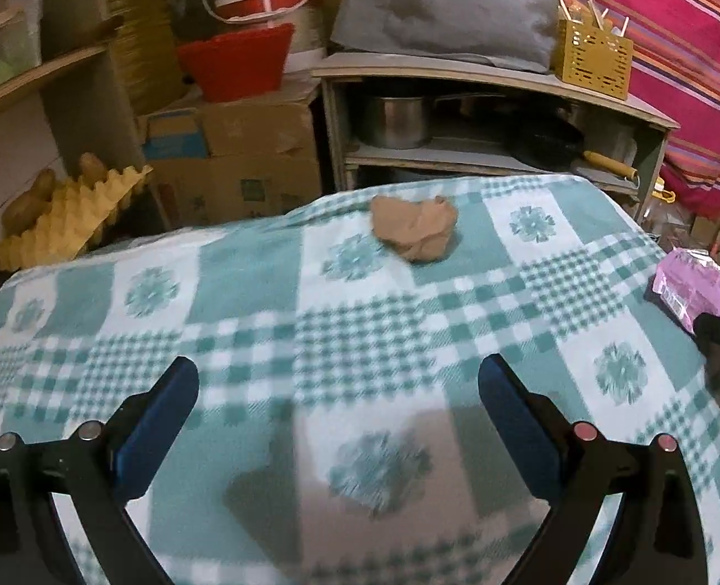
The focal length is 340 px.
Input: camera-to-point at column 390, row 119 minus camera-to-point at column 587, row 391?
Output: 19.3 inches
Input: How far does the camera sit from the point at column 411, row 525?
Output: 5.0 inches
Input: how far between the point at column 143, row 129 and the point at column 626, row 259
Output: 29.3 inches
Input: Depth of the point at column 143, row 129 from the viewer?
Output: 19.6 inches
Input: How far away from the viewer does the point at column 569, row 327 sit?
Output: 7.7 inches
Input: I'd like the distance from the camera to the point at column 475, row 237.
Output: 10.3 inches
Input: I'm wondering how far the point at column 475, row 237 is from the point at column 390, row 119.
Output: 19.9 inches
